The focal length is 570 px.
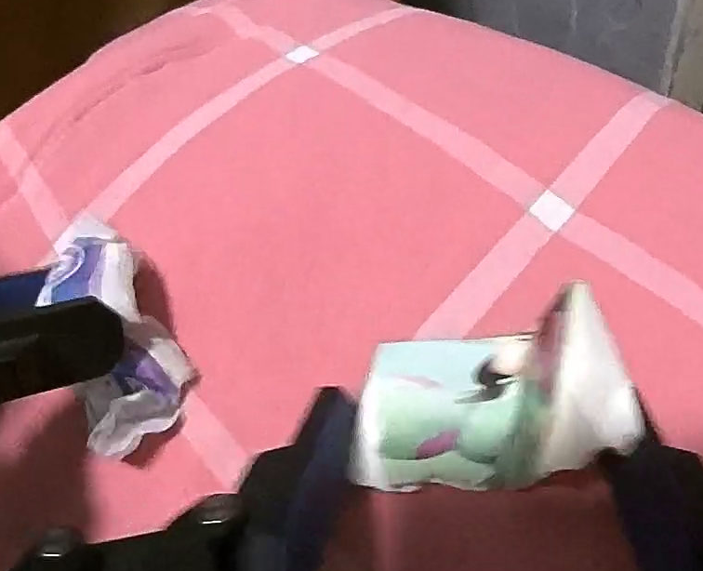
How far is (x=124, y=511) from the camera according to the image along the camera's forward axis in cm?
12.4

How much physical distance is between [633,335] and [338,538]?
0.082m

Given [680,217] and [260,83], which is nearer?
[680,217]

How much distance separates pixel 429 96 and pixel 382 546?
0.132 metres

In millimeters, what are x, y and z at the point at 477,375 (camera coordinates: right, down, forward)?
(28, 20, 126)

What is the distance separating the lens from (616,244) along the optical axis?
0.445 feet

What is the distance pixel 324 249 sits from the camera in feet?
0.497

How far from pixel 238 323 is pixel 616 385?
0.303ft

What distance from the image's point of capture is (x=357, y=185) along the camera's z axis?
0.524ft

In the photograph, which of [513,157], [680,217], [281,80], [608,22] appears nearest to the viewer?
[680,217]

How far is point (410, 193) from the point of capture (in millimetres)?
156

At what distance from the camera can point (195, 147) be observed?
0.573ft

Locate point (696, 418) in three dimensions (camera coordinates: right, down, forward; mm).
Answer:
(75, 31, 107)

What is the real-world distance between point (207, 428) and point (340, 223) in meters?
0.064

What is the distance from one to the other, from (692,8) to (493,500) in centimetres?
46.8

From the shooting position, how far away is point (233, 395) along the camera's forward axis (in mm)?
136

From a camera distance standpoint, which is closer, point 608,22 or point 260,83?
point 260,83

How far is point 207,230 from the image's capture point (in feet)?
0.523

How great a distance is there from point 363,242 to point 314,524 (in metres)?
0.080

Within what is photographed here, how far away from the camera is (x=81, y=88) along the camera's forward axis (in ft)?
0.656

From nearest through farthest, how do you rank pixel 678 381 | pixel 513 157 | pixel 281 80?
pixel 678 381
pixel 513 157
pixel 281 80

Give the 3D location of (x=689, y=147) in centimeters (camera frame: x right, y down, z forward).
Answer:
(10.0, -4.1, 14.6)
